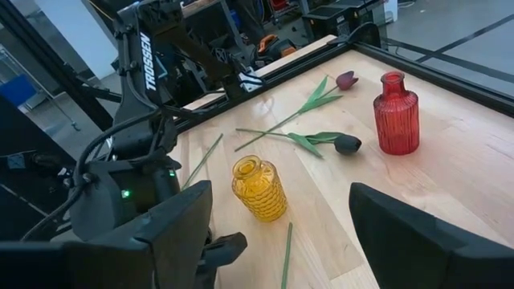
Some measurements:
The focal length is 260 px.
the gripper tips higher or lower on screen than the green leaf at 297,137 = lower
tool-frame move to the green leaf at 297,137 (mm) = right: 68, down: 115, forward: 408
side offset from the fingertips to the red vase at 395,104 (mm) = right: 181
